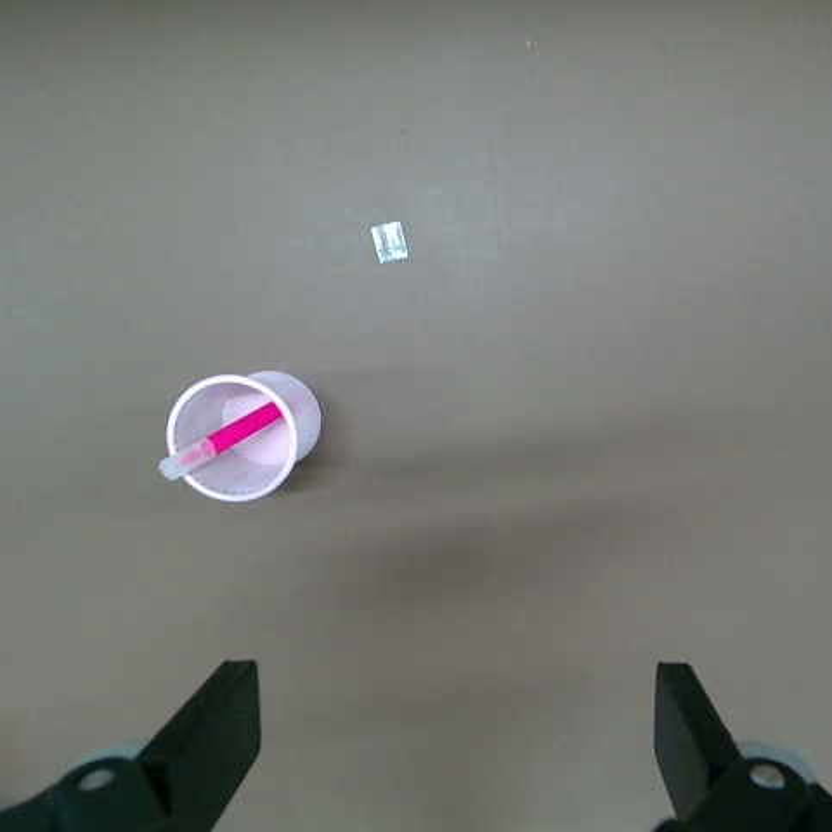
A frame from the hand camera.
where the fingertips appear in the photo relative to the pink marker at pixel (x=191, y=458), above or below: below
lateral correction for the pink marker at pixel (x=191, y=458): left
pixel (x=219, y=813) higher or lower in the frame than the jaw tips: lower
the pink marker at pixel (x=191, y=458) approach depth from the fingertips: 30.1cm
